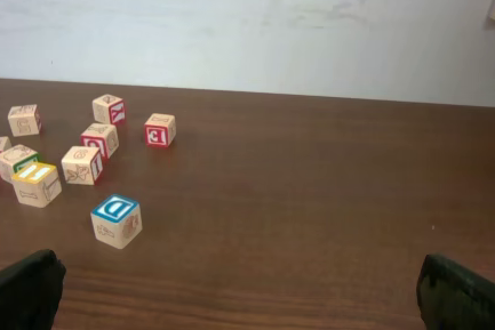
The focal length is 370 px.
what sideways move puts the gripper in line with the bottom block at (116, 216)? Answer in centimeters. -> 10.4 cm left
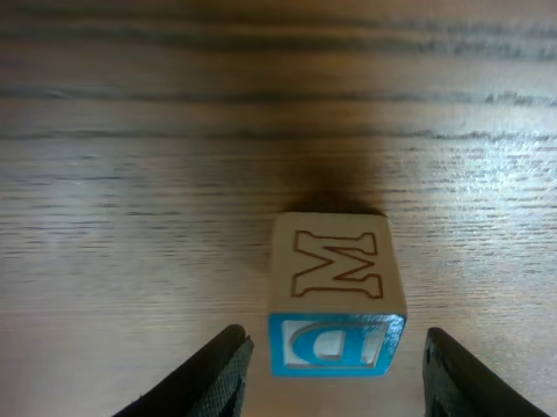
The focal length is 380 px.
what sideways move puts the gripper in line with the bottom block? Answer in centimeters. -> 0.1 cm left
